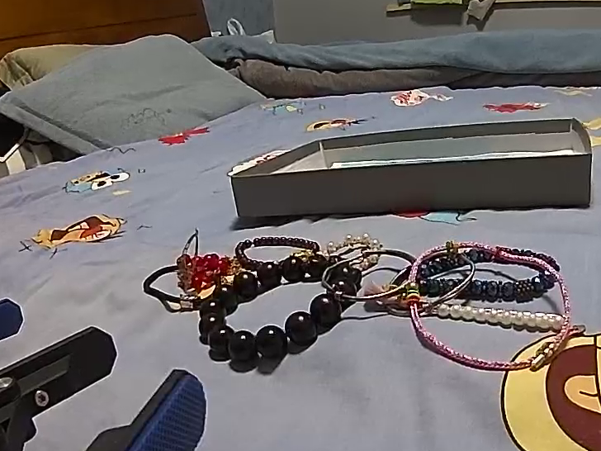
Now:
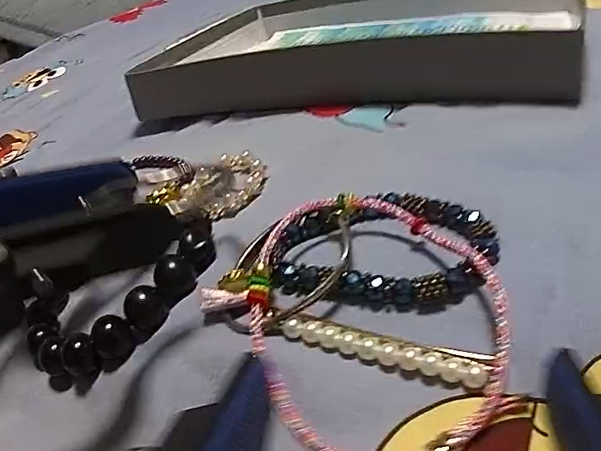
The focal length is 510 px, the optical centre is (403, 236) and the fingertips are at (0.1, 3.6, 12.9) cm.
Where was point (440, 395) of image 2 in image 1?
[540, 335]
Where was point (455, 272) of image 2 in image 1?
[538, 278]
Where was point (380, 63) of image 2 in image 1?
[435, 181]
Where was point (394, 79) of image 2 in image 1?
[451, 191]
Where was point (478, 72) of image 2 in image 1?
[516, 185]
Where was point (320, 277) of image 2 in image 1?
[454, 285]
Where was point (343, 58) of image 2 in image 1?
[408, 176]
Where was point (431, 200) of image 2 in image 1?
[512, 248]
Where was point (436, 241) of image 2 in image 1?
[522, 264]
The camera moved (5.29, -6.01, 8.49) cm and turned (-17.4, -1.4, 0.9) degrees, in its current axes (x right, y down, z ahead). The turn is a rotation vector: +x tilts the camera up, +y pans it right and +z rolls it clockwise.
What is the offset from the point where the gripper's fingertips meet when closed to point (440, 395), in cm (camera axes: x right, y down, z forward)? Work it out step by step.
In image 1: (540, 335)
Lens distortion: small
Corrected for the turn = (540, 335) rotated by (17.4, 1.4, -0.9) degrees = (552, 177)
Shift in y = 177 − 395 = -218 px
Pixels from centre = 177 − 236 = -59 px
Depth = (focal length × move down − pixels from centre × move ahead) / shift = (510 × (-6.01) − (-59) × 8.49) / (-218) = (-3065.1 − (-500.91)) / (-218) = -2564.19 / (-218) = 11.8 cm
Right of the camera = (x − centre x) × depth / focal length = (440 − 403) × 11.8 / 510 = 0.9 cm
Down from the camera = (y − centre y) × depth / focal length = (395 − 236) × 11.8 / 510 = 3.7 cm
From the fingertips = (right, down, depth) − fingertips = (0.9, 3.7, 11.8) − (0.1, 3.6, 12.9) = (0.8, 0.1, -1.1) cm
Would closing now pinch that exact spot? yes
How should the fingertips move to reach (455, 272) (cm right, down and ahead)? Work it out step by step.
In image 1: (538, 278)
Lens distortion: small
Corrected for the turn = (538, 278) rotated by (17.4, 1.4, -0.9) degrees = (554, 119)
Shift in y = 119 − 272 = -153 px
Pixels from centre = 119 − 236 = -117 px
Depth = (focal length × move down − pixels from centre × move ahead) / shift = (510 × (-6.01) − (-117) × 8.49) / (-153) = (-3065.1 − (-993.33)) / (-153) = -2071.77 / (-153) = 13.5 cm
Right of the camera = (x − centre x) × depth / focal length = (455 − 403) × 13.5 / 510 = 1.4 cm
Down from the camera = (y − centre y) × depth / focal length = (272 − 236) × 13.5 / 510 = 1.0 cm
From the fingertips = (right, down, depth) − fingertips = (1.4, 1.0, 13.5) − (0.1, 3.6, 12.9) = (1.3, -2.6, 0.6) cm
Would closing now pinch that exact spot? no
